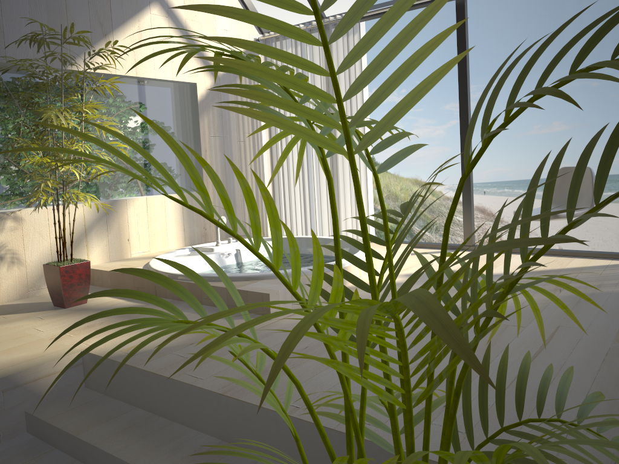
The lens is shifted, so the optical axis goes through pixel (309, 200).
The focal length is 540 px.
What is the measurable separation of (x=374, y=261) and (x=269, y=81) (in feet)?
10.2

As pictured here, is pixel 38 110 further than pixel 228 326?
Yes

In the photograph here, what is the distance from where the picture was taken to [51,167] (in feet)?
10.8

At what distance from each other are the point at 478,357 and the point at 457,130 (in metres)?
12.6

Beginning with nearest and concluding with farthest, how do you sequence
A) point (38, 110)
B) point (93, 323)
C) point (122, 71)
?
point (93, 323) < point (38, 110) < point (122, 71)

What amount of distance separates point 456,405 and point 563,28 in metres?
0.40

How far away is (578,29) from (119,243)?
495 inches

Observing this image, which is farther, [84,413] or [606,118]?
[606,118]

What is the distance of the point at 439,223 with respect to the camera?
1428 cm

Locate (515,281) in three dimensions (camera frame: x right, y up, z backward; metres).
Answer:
(0.21, -0.08, -0.54)

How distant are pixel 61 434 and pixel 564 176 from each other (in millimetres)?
3327

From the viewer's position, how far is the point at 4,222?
137 inches

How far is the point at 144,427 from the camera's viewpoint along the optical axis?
205 centimetres

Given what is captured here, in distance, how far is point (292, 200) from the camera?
536 centimetres

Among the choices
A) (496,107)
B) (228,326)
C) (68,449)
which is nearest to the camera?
(68,449)

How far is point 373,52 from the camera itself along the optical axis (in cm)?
1395

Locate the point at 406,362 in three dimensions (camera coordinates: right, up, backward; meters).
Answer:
(0.09, -0.15, -0.48)

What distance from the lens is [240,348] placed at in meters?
0.82

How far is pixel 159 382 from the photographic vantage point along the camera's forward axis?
6.94 feet

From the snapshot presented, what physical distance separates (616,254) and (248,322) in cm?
412

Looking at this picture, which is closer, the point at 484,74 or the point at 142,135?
the point at 142,135

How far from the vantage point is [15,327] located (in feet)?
9.49

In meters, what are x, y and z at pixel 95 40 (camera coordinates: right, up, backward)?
(-1.60, 1.19, -4.00)
